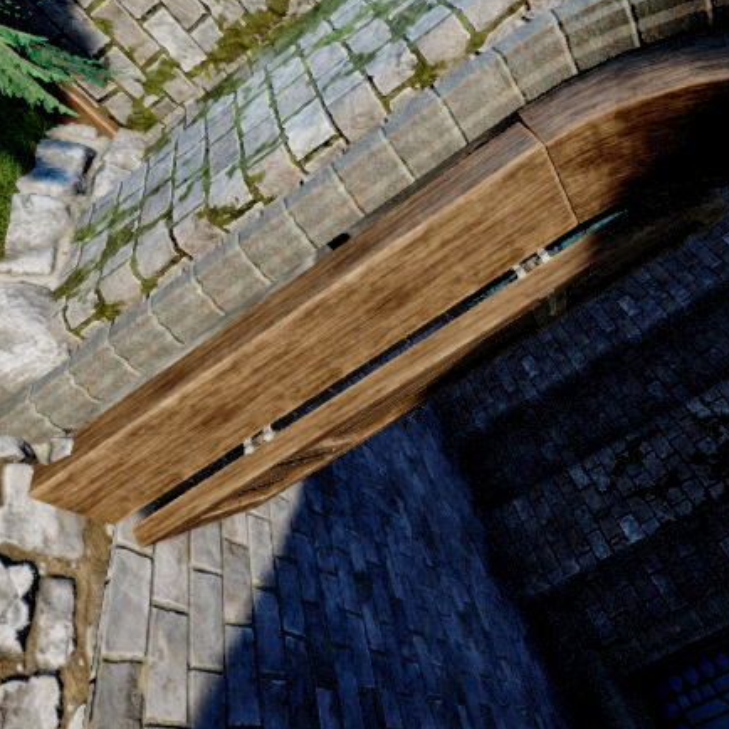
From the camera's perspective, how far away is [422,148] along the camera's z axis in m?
1.48

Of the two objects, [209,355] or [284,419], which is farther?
[284,419]

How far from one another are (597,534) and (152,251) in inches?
214

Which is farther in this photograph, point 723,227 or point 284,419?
point 723,227

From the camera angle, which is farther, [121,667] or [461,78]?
[121,667]

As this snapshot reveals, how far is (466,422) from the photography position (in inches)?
289

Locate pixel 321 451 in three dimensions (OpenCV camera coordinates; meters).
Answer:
(-0.18, 0.36, 2.40)

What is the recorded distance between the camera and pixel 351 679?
2945mm

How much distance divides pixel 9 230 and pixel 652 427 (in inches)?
239

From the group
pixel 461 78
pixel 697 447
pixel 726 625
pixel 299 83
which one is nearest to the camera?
pixel 461 78

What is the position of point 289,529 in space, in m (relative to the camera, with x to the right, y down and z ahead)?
(-0.41, 0.90, 3.16)

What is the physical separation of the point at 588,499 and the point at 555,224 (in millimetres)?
5121

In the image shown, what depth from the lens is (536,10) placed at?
5.29 feet

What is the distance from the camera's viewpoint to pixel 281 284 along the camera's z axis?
1813mm

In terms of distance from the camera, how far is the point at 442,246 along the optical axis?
5.22 ft

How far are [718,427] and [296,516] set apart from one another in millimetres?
4703

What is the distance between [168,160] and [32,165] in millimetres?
1029

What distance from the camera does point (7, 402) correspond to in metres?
2.03

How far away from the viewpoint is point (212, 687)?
222 cm

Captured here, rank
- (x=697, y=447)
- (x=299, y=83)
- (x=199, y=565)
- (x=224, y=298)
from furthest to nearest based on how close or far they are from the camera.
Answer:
(x=697, y=447) → (x=199, y=565) → (x=299, y=83) → (x=224, y=298)

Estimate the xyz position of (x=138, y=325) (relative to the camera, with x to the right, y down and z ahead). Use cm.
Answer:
(-71, -14, 176)

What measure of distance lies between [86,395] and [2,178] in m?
1.59

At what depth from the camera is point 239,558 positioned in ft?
8.86
